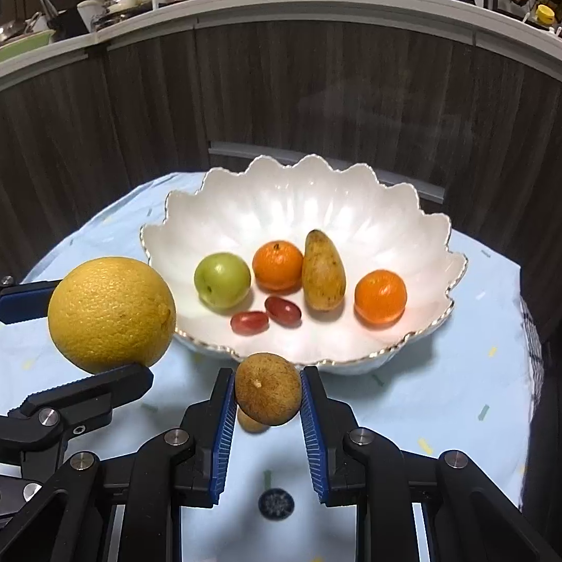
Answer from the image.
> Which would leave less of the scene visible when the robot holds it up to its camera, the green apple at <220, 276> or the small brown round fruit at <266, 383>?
the green apple
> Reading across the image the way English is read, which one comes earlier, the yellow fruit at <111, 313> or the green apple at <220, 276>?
the yellow fruit
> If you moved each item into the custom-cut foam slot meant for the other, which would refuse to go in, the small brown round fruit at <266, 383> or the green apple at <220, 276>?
the green apple
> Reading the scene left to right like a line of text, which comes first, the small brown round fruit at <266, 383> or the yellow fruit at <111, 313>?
the yellow fruit
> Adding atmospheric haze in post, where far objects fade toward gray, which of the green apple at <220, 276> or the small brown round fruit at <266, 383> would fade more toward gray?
the green apple
